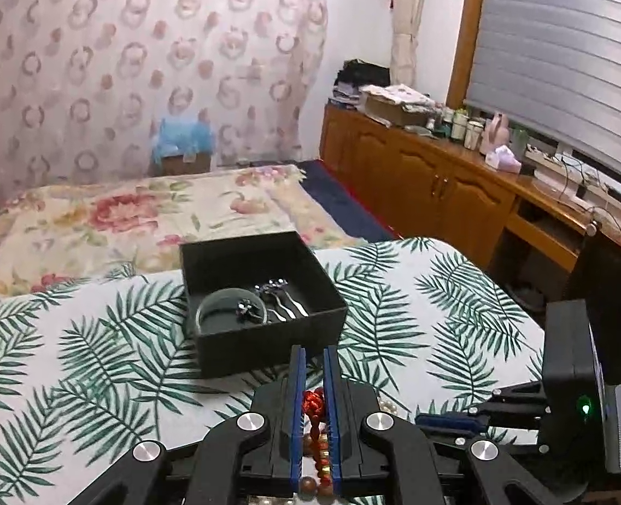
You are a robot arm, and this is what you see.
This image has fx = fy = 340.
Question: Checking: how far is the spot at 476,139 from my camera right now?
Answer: 155.7 cm.

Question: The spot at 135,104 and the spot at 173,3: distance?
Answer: 65.5 cm.

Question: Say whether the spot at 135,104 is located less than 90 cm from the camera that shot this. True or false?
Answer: False.

